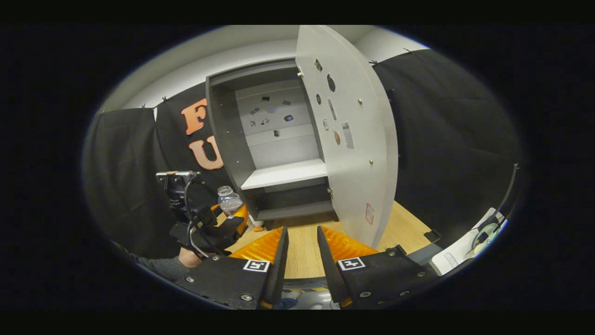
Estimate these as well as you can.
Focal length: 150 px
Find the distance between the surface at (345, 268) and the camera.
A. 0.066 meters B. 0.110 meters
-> A
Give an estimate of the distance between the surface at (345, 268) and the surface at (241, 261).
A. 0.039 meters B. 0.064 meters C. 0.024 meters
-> B
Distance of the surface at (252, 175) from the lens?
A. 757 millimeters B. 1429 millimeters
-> A
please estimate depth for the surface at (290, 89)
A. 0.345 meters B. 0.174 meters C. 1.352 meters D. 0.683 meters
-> D
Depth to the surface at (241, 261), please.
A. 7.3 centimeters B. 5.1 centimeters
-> A
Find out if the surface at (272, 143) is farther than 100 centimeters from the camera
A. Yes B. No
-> B
